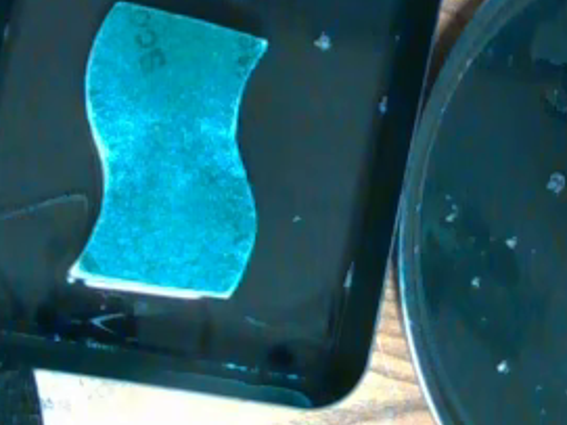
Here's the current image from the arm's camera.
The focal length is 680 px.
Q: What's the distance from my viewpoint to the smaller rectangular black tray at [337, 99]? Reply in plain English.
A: The smaller rectangular black tray at [337, 99] lies at roughly 0.327 metres from the camera.
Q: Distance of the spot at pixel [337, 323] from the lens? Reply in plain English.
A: The estimated depth of the spot at pixel [337, 323] from the camera is 0.328 metres.
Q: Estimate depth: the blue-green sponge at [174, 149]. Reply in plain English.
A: Along the camera's viewing axis, the blue-green sponge at [174, 149] is 0.303 metres out.
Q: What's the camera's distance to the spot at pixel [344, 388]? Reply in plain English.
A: Judging by eye, the spot at pixel [344, 388] is 0.315 metres from the camera.
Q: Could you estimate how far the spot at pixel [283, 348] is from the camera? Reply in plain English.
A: In camera coordinates, the spot at pixel [283, 348] has a depth of 0.326 metres.
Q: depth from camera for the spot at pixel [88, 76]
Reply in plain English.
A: The spot at pixel [88, 76] lies at roughly 0.296 metres from the camera.
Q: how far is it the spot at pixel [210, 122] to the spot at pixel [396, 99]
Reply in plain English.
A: The straight-line distance between the spot at pixel [210, 122] and the spot at pixel [396, 99] is 0.091 metres.
